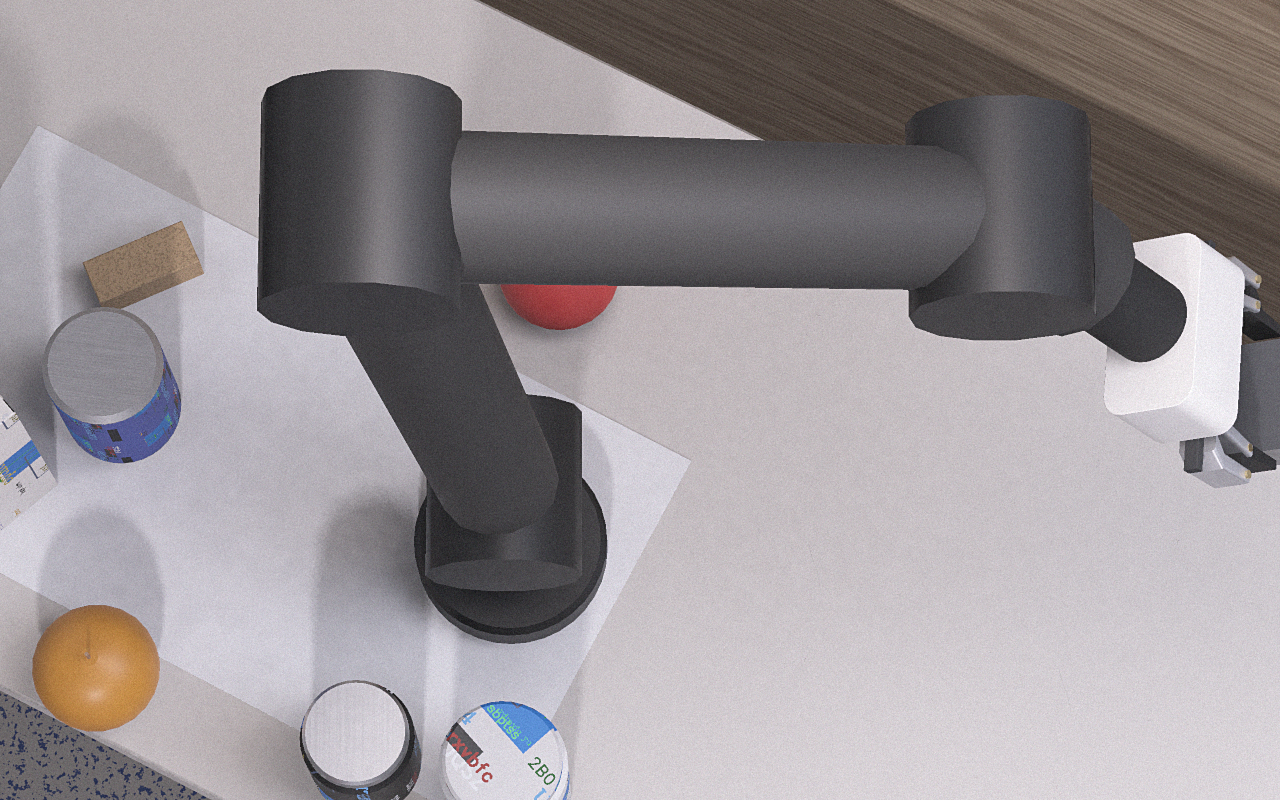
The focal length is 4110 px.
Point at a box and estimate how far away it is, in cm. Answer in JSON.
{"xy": [143, 267], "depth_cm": 259.7}
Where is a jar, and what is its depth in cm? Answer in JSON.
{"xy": [360, 743], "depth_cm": 244.4}
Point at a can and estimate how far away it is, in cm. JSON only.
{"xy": [112, 384], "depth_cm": 249.5}
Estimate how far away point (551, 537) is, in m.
2.383
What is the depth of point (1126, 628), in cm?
257.1
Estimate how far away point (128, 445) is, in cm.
255.1
